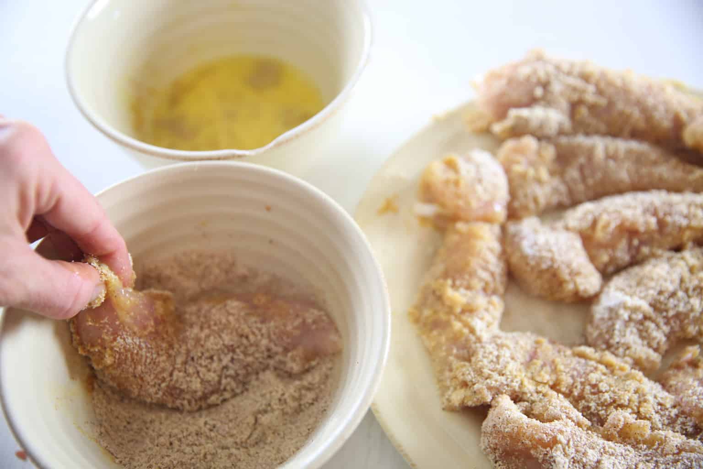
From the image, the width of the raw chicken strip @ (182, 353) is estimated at 4 centimetres.
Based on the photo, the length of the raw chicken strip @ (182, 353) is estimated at 11 centimetres.
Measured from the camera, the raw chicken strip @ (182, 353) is 35 centimetres away.
